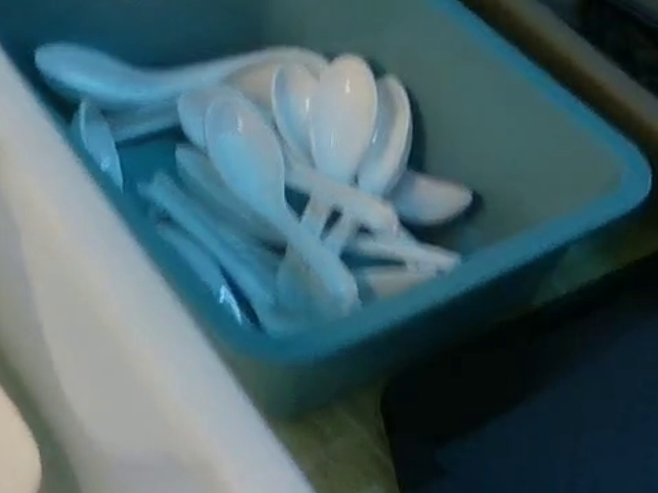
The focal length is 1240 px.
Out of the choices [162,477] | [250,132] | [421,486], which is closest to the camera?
[162,477]

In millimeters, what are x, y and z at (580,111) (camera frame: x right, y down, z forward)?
(116, -62, 577)

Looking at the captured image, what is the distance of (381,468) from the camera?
0.534 m

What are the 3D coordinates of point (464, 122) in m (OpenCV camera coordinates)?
(0.070, -0.063, 0.638)

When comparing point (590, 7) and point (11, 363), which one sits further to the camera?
point (590, 7)

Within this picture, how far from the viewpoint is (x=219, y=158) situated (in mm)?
631

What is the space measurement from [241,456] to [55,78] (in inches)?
12.28

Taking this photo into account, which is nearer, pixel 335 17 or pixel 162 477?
pixel 162 477

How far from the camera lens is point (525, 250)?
1.679 feet

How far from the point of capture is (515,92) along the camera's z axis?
1.974 ft

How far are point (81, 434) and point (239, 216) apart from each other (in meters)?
0.177

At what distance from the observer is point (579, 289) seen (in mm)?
606

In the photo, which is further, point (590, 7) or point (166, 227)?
point (590, 7)

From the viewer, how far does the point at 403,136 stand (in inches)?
25.69

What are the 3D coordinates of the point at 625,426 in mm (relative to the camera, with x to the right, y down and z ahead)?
(134, 81, 550)

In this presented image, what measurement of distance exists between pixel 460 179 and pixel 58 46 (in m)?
0.212

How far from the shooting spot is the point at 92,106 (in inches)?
24.54

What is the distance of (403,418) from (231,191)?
0.499 ft

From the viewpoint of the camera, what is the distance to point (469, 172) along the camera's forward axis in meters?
0.643

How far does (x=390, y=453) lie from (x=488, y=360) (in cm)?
7.4

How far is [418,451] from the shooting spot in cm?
52.7

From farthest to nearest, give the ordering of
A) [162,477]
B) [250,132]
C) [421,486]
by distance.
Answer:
1. [250,132]
2. [421,486]
3. [162,477]

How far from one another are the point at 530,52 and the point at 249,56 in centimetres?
15.5
